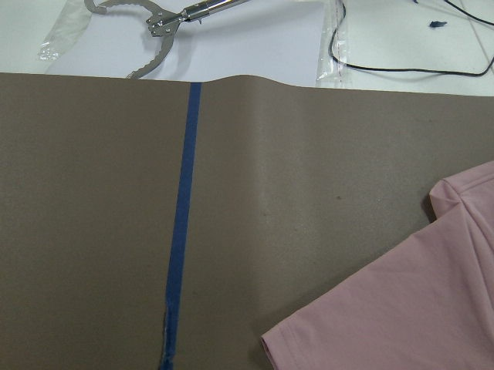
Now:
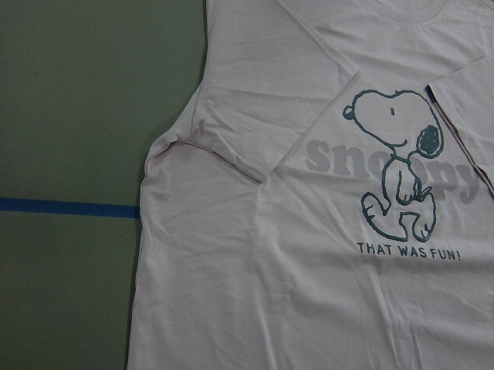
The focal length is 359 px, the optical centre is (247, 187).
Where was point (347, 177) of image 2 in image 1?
out of view
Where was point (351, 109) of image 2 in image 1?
out of view
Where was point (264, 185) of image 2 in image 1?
out of view
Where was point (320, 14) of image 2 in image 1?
out of view
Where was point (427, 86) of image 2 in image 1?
out of view
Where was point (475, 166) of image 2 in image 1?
out of view
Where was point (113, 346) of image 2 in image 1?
out of view
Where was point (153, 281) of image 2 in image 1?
out of view
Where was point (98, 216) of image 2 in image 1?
out of view
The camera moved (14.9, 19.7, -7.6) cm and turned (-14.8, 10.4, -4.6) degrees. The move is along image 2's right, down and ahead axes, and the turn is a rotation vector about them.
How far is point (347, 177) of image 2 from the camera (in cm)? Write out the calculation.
Same point in image 1: out of view, so can't triangulate
Depth ~ 35.5 cm
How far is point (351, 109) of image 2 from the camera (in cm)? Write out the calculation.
Same point in image 1: out of view, so can't triangulate
Depth ~ 37.7 cm
